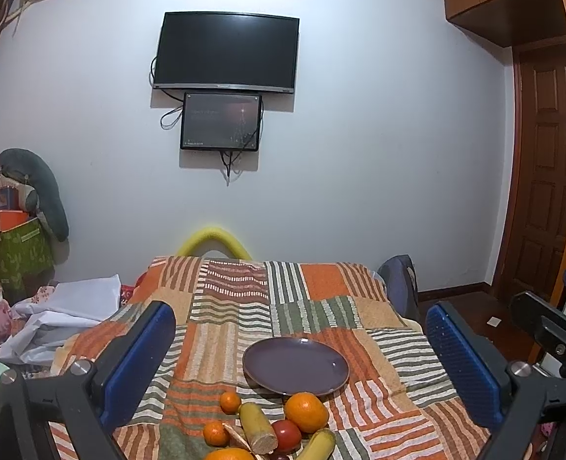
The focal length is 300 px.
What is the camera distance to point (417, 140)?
5.524 ft

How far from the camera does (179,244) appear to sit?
1.59 m

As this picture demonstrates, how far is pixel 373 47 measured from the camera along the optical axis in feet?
4.90

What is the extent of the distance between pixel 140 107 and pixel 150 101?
0.211 ft

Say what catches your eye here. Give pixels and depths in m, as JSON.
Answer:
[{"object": "purple plate", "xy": [296, 365], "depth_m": 0.532}, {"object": "red tomato", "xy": [287, 434], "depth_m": 0.339}, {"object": "large orange", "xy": [307, 412], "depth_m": 0.367}, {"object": "patchwork cloth", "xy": [350, 294], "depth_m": 0.798}]

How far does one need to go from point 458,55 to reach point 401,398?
2.15 meters

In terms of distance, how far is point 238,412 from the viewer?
388mm

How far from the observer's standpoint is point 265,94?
147.6 cm

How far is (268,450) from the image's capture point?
30.1 centimetres

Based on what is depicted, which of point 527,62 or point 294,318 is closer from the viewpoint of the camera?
point 294,318

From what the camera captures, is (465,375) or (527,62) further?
(527,62)

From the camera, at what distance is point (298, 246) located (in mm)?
1718

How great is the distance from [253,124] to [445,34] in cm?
151.1

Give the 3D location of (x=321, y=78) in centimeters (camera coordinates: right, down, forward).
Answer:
(20.4, -82.7, 150.0)

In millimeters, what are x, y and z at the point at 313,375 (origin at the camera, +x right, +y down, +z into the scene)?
(52, 266, 506)

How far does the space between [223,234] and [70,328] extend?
1.01 metres

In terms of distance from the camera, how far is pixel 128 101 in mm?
1352

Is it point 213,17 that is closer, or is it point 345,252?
point 213,17
